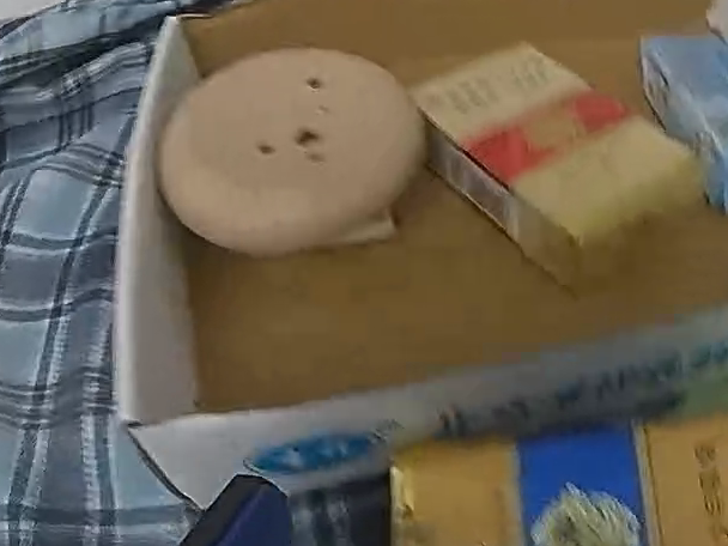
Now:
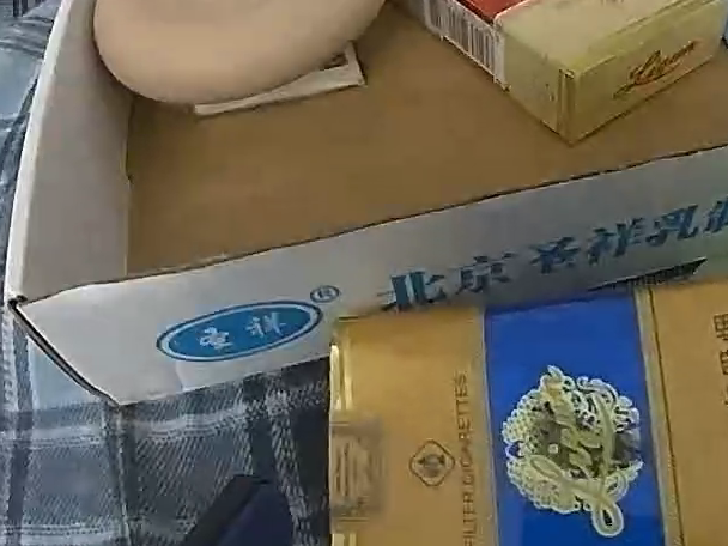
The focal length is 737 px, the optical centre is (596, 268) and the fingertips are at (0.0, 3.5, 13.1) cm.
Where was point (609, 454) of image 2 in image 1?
out of view
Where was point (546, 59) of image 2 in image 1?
[554, 223]
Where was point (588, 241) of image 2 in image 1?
[594, 383]
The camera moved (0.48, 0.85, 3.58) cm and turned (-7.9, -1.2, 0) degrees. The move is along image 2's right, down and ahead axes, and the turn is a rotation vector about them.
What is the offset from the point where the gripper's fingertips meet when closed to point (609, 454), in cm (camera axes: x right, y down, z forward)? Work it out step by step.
In image 1: out of view, so can't triangulate
Depth by eye: about 10.8 cm
Right of the camera = (x - centre x) * depth / focal length = (609 - 596) * 10.8 / 737 = 0.2 cm
Down from the camera = (y - centre y) * depth / focal length = (454 - 268) * 10.8 / 737 = 2.7 cm
From the fingertips = (right, down, depth) - fingertips = (0.2, 2.7, 10.8) - (0.0, 3.5, 13.1) = (0.2, -0.8, -2.3) cm
Would the fingertips close on that exact spot? maybe
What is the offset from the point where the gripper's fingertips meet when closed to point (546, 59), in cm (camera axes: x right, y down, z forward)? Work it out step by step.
In image 1: (554, 223)
Lens distortion: too large to triangulate
Depth by eye: about 16.7 cm
Right of the camera: about -1.2 cm
Down from the camera: about -4.9 cm
From the fingertips = (right, down, depth) - fingertips = (-1.2, -4.9, 16.7) - (0.0, 3.5, 13.1) = (-1.2, -8.4, 3.6) cm
Would the fingertips close on that exact spot? no
